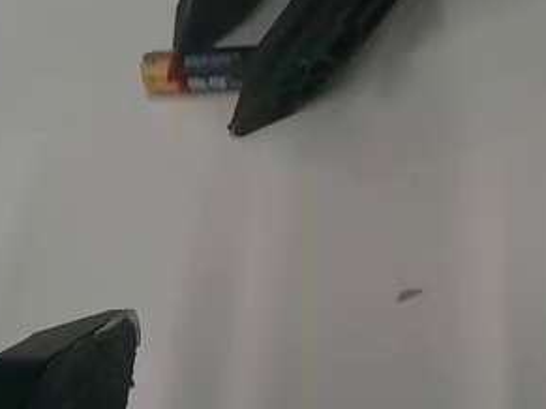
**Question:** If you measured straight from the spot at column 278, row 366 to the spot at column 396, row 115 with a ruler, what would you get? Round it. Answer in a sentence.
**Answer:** The distance is about 0.08 meters.

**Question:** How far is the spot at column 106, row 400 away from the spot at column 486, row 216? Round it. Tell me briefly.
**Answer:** Around 0.13 meters.

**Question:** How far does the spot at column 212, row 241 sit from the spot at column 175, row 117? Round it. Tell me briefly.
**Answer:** Around 0.05 meters.

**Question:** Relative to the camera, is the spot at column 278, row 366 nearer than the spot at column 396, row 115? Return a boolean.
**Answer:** true

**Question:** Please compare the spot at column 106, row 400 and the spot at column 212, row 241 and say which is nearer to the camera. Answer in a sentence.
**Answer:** The spot at column 106, row 400 is closest.

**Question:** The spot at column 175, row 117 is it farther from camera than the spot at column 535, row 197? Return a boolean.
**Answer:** true

